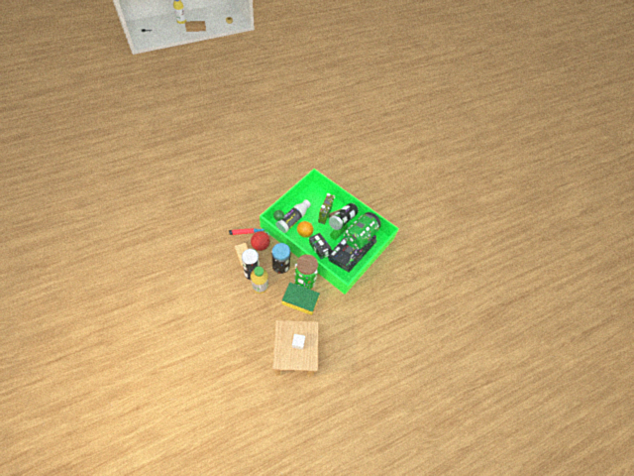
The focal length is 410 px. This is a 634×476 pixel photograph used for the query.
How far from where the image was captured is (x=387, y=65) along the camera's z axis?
6.685ft

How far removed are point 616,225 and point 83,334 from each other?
1.996m

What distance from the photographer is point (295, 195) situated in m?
1.577

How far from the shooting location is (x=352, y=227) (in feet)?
4.556

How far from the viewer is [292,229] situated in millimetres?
1507

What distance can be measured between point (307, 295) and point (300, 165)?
586 millimetres

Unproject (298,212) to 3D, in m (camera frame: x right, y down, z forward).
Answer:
(-0.067, -0.092, 1.491)

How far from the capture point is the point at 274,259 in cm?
133.4

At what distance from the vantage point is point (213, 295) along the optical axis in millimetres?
1357

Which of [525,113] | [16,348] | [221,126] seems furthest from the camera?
[525,113]

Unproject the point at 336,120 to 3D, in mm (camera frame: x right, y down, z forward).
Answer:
(86, -523, 1815)

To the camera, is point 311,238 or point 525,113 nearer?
point 311,238

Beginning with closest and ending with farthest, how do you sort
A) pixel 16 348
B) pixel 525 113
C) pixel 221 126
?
1. pixel 16 348
2. pixel 221 126
3. pixel 525 113

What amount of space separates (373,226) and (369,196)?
0.242 metres

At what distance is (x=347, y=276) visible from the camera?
142.9 centimetres

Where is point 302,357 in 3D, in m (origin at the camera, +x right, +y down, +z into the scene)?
(-0.041, 0.342, 1.167)

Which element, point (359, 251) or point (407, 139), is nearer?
point (359, 251)

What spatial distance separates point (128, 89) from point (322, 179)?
990mm

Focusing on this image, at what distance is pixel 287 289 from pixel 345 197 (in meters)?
0.431

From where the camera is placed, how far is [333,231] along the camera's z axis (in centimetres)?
148.3

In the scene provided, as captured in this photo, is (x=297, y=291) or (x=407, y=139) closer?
(x=297, y=291)

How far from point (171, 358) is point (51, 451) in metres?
0.373

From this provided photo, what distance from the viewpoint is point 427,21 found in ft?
7.422
